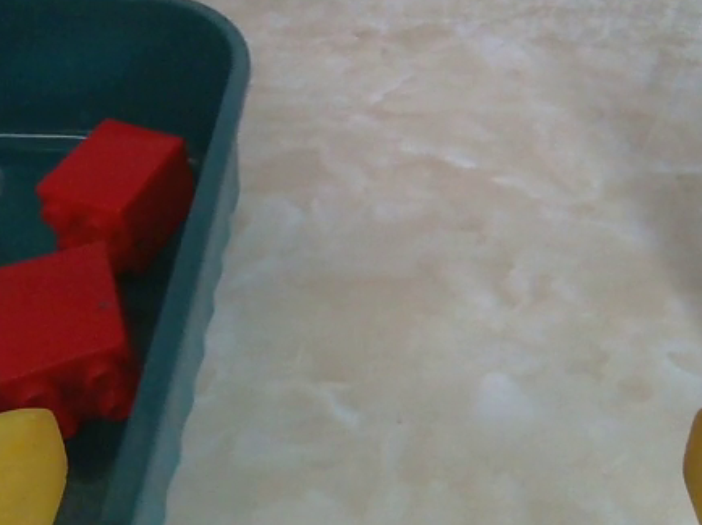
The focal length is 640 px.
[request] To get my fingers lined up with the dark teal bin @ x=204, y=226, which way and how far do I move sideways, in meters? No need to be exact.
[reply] 0.04 meters to the left
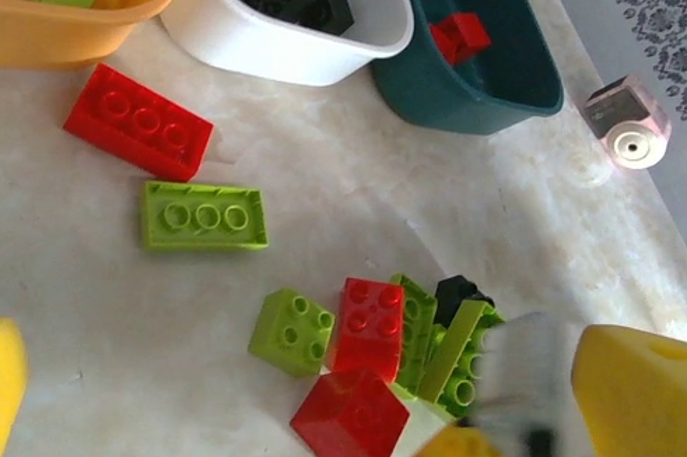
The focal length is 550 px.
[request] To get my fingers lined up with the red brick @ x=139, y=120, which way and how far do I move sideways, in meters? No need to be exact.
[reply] 0.08 meters to the left
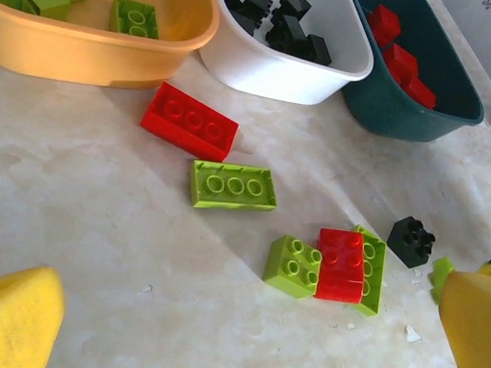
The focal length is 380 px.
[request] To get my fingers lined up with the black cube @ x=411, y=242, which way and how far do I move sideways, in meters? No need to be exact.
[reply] 0.14 meters to the right
